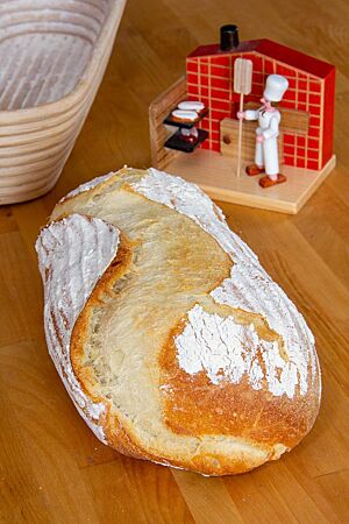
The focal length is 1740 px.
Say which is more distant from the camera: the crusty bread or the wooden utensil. The wooden utensil
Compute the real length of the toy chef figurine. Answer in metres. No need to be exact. About 0.1 metres
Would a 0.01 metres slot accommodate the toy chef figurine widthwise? No
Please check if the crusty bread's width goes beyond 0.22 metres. No
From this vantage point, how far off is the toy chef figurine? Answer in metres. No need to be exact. About 1.3 metres
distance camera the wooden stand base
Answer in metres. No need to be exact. About 1.4 metres
